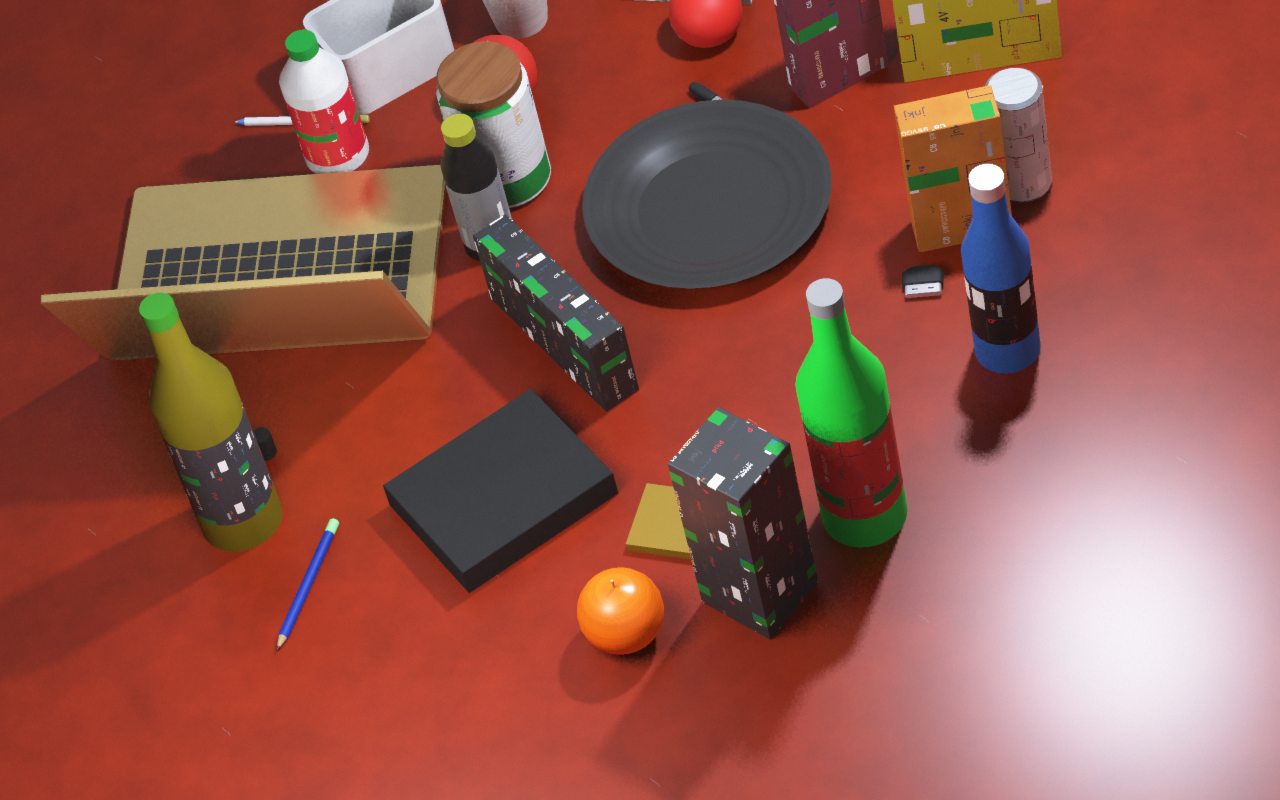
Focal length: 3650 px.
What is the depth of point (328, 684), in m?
3.195
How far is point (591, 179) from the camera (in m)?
3.492
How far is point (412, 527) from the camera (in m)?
3.279
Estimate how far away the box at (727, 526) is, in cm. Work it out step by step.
True size ≈ 10.1 cm
Edges: (686, 537), (802, 508)
Size in pixels = √((802 − 686)² + (537 − 508)²) = 120 px
Depth = focal length × true size / size in pixels = 3650 × 10.1 / 120 = 307.2 cm
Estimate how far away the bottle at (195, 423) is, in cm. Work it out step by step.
True size ≈ 7.5 cm
Edges: (162, 437), (242, 405)
Size in pixels = √((242 − 162)² + (437 − 405)²) = 86 px
Depth = focal length × true size / size in pixels = 3650 × 7.5 / 86 = 318.3 cm
